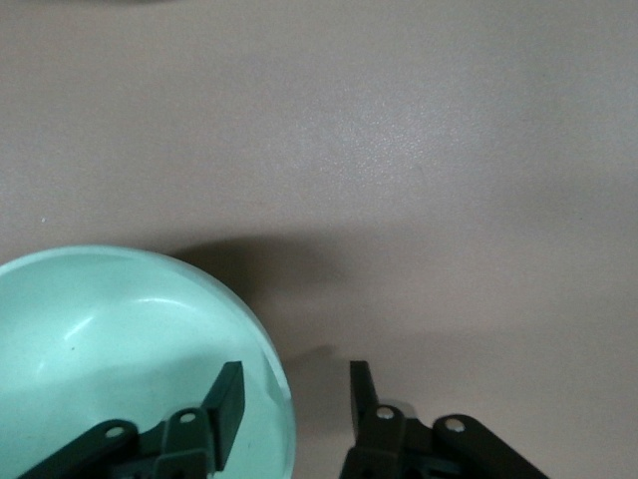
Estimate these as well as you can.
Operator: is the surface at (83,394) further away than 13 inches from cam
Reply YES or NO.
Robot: NO
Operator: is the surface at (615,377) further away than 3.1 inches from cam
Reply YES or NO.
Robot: YES
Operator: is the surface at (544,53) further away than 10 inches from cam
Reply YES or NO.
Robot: NO
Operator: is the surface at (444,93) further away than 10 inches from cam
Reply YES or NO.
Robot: NO
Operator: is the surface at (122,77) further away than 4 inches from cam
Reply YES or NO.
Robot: YES
